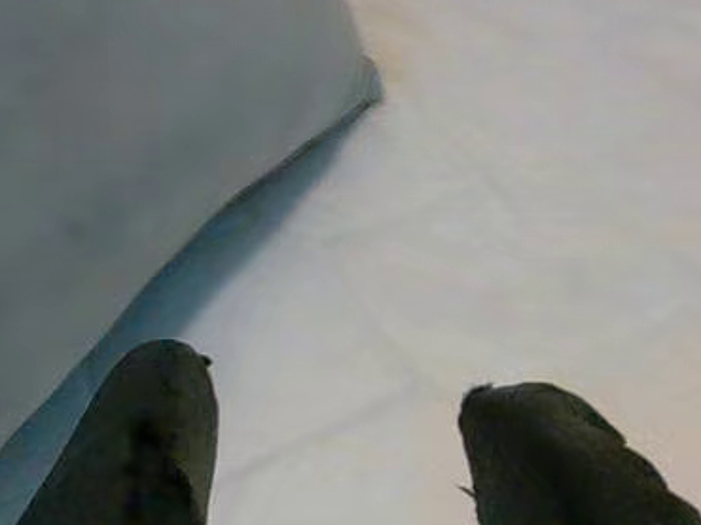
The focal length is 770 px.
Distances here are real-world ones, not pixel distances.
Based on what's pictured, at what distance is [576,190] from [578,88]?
0.273 ft

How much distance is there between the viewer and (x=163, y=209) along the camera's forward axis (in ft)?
0.962

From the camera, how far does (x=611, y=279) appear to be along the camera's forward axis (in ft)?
0.942

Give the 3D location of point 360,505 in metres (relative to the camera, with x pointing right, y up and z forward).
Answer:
(0.003, -0.072, 0.225)

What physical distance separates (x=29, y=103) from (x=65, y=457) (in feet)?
0.622

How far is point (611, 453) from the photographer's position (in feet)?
0.251

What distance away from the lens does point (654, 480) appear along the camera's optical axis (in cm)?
7.3

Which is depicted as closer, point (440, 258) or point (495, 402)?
point (495, 402)

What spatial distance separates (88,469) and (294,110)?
304 mm

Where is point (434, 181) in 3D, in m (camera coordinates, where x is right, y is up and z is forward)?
(0.036, 0.034, 0.344)

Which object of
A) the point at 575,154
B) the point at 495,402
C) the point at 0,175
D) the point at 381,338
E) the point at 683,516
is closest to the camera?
the point at 683,516

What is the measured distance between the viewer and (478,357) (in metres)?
0.265

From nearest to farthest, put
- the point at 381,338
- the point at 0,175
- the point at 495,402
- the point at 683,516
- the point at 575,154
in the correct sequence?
the point at 683,516 → the point at 495,402 → the point at 0,175 → the point at 381,338 → the point at 575,154

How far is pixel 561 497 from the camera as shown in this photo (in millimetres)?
73

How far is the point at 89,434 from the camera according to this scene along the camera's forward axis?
0.076 metres

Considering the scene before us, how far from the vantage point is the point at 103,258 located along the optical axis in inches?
10.51

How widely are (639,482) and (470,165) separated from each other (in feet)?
0.936

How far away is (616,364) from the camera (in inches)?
10.12

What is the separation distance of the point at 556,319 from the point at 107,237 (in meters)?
0.159

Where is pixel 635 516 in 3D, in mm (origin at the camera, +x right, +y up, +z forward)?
(25, -22, 68)

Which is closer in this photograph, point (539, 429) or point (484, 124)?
point (539, 429)

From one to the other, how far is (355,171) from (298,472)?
6.30 inches

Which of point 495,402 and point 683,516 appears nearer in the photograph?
point 683,516
